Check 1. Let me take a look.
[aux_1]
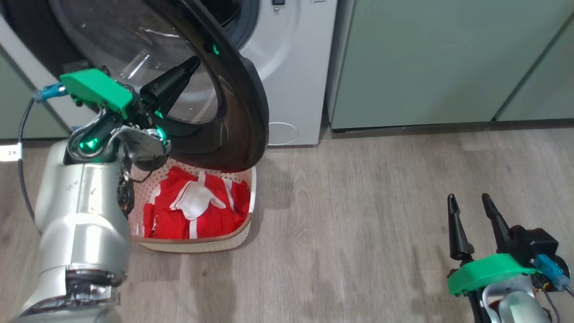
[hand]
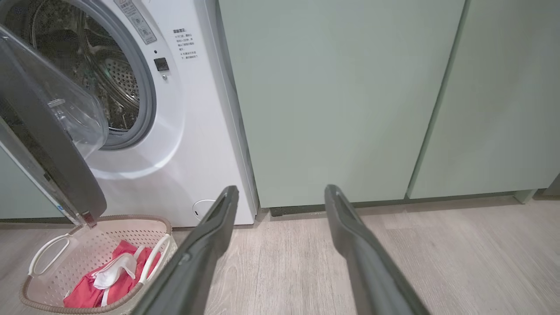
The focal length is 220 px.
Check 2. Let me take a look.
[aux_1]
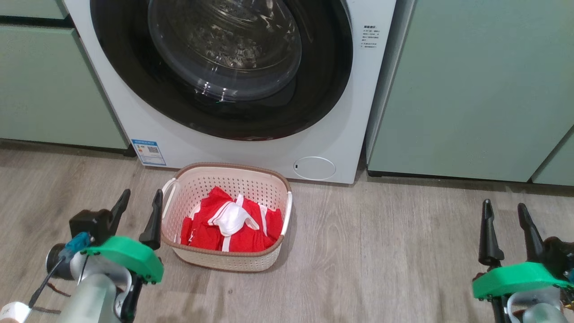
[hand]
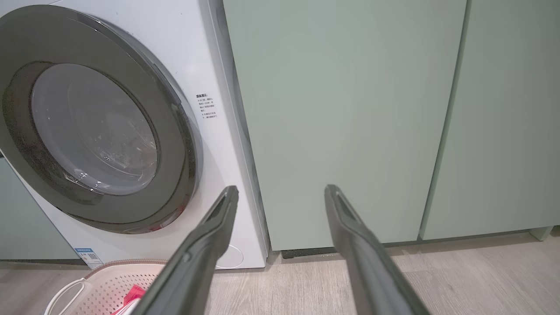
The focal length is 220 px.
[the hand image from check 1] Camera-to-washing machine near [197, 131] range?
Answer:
approx. 47.5 centimeters
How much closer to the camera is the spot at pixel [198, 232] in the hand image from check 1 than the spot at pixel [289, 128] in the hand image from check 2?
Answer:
37.9 centimeters
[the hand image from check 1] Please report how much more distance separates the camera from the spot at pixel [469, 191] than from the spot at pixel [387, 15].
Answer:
approx. 24.1 centimeters
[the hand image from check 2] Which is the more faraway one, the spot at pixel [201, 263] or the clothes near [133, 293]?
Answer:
the clothes near [133, 293]
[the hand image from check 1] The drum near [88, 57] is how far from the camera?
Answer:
approx. 62.3 centimeters
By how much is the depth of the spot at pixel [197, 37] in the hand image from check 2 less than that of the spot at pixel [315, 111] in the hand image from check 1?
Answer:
8.9 centimeters
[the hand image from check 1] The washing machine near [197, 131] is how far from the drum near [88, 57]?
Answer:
approx. 50.5 centimeters
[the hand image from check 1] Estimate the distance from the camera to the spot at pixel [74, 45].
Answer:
approx. 61.5 centimeters
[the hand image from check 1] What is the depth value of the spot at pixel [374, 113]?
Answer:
approx. 46.6 centimeters
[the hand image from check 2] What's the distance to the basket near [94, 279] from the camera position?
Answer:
approx. 56.8 centimeters
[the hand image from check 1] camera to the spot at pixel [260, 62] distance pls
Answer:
approx. 40.3 centimeters
